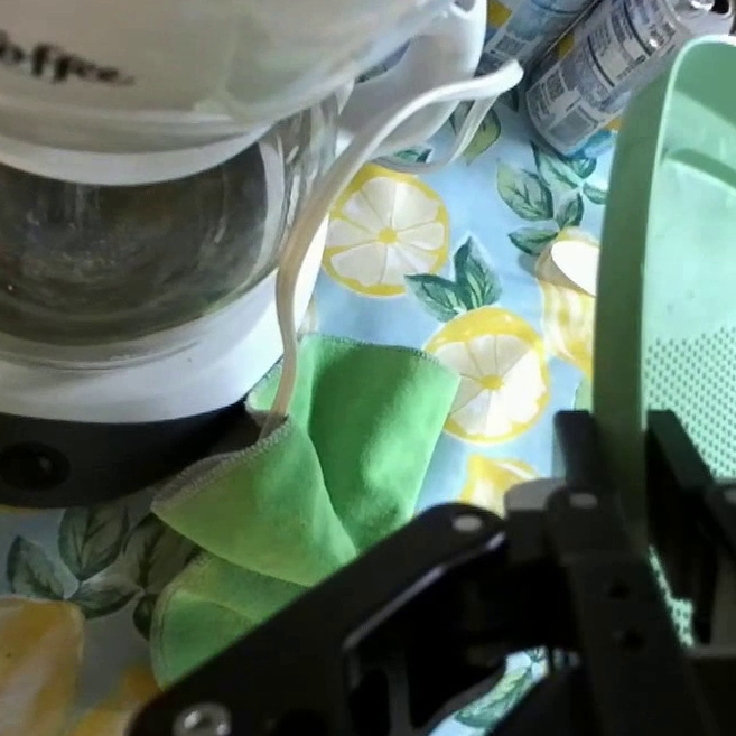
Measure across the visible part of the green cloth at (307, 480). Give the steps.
Actual size ≈ 16.4 cm
Edge pixels: (151, 651), (424, 354)
Apparent size = √((424 - 151)² + (651 - 354)²) = 403 px
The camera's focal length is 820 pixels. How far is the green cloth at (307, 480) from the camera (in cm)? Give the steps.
Depth = focal length × actual size / apparent size = 820 × 16.4 / 403 = 33.4 cm
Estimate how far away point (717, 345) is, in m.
0.21
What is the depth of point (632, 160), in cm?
17.5
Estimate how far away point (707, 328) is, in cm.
21.3
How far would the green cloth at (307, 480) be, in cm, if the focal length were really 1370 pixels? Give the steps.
Depth = focal length × actual size / apparent size = 1370 × 16.4 / 403 = 55.8 cm
